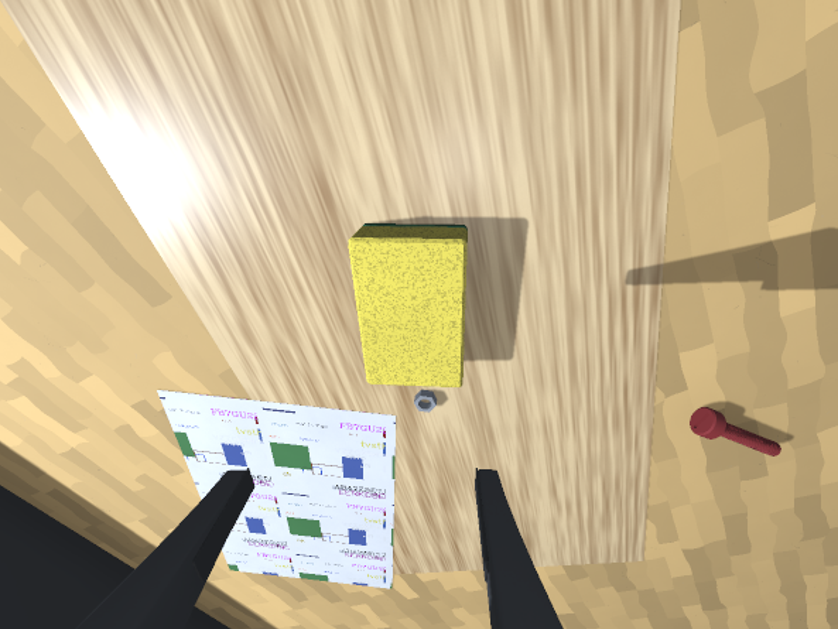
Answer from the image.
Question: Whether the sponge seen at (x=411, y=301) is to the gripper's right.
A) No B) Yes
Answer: B

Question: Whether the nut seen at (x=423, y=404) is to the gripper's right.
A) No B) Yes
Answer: B

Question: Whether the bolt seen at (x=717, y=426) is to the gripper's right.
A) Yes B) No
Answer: A

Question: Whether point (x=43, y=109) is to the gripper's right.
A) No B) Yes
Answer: A

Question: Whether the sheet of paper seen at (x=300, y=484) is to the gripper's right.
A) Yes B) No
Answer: B

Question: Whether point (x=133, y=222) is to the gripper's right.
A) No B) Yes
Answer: A

